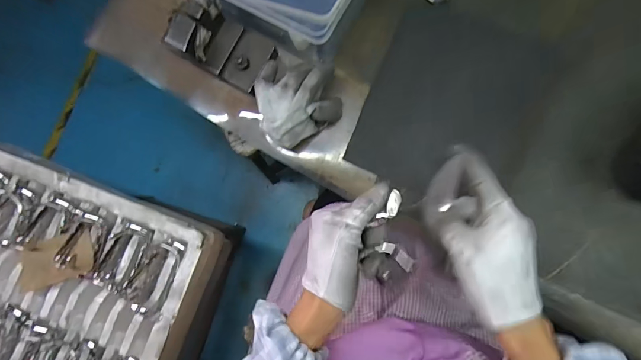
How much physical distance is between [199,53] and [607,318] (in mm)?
515

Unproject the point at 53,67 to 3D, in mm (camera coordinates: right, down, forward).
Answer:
(-1167, -490, 1633)

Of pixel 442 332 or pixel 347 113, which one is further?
pixel 347 113

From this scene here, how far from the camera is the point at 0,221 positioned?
613 mm

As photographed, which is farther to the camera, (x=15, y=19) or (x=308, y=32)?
(x=15, y=19)

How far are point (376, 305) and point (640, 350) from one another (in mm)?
275

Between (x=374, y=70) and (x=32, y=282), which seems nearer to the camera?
(x=374, y=70)

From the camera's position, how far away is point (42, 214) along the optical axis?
0.614m

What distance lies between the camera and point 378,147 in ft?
1.399

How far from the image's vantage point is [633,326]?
38.6 cm

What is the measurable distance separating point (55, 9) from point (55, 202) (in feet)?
4.823

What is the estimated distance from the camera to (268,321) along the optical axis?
0.316 m

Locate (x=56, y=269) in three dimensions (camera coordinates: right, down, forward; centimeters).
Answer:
(-39.6, 13.4, 56.2)

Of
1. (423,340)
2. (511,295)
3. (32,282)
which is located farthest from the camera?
(32,282)

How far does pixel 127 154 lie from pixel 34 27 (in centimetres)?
81.3

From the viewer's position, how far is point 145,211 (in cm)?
56.5

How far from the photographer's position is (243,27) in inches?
17.05

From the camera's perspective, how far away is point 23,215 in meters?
0.604

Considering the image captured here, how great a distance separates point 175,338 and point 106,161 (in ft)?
3.316

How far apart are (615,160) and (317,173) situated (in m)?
0.316

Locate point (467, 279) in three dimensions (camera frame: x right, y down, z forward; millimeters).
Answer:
(112, 76, 286)

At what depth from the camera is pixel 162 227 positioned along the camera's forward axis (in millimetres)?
565

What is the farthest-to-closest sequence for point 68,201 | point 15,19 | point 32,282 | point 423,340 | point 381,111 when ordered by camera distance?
point 15,19
point 68,201
point 32,282
point 381,111
point 423,340
